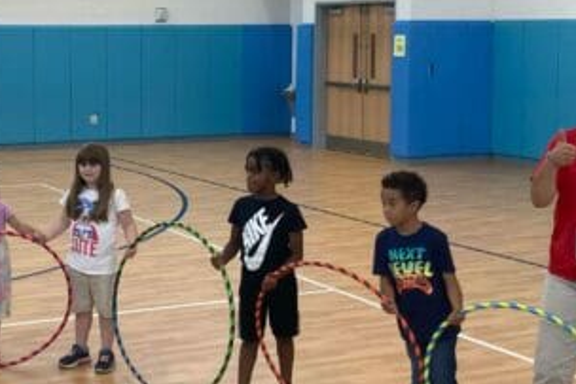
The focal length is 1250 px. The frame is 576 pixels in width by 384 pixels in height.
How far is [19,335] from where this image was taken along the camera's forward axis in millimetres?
9172

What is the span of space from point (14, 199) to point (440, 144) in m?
8.65

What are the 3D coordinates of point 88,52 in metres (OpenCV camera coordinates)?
(-3.91, -2.75, 24.25)

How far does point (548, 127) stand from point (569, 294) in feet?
52.2

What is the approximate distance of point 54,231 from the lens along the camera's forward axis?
810 centimetres

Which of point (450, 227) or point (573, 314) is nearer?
point (573, 314)

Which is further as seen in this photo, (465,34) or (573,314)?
(465,34)

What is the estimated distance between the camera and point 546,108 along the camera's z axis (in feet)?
70.7

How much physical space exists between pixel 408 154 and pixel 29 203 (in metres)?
8.03

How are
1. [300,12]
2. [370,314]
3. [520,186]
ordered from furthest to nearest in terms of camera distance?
[300,12], [520,186], [370,314]

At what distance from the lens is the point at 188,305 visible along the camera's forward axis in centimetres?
1036

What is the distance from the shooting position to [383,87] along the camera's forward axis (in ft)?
74.9

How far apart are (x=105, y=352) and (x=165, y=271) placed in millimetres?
3589

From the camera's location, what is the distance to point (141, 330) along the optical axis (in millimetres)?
9471

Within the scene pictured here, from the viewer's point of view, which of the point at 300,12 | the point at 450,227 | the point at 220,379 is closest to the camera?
the point at 220,379

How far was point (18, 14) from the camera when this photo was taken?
2339 cm

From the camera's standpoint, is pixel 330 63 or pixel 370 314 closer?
pixel 370 314

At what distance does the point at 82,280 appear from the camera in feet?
26.9

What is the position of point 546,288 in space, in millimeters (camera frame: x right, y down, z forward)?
(1245, 469, 6147)

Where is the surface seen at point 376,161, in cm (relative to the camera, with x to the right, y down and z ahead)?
(155, -54, 2234)

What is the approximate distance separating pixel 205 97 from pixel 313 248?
13036mm

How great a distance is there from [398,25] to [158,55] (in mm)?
5532

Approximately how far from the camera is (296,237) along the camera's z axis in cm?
707
